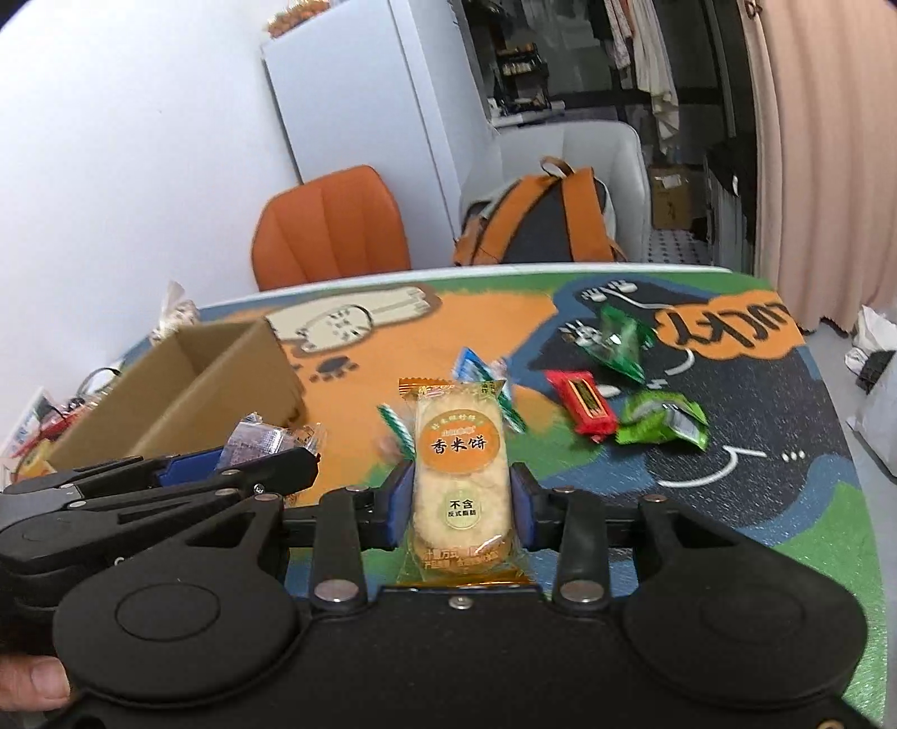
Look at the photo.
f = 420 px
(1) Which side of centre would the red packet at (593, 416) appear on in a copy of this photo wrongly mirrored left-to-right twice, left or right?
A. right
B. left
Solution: A.
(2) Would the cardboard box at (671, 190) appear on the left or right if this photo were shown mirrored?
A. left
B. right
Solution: A.
